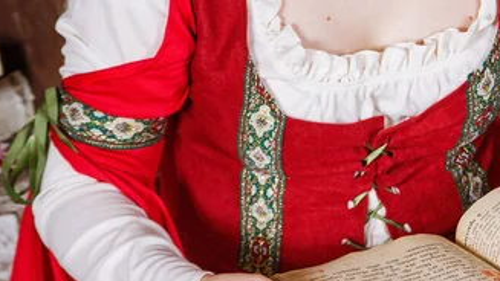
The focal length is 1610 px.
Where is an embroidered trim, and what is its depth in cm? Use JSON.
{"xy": [260, 179], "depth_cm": 137.3}
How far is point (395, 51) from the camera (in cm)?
133.7
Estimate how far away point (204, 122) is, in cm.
137.0
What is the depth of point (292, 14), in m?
1.329
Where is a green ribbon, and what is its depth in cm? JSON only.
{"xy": [32, 150], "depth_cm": 135.8}
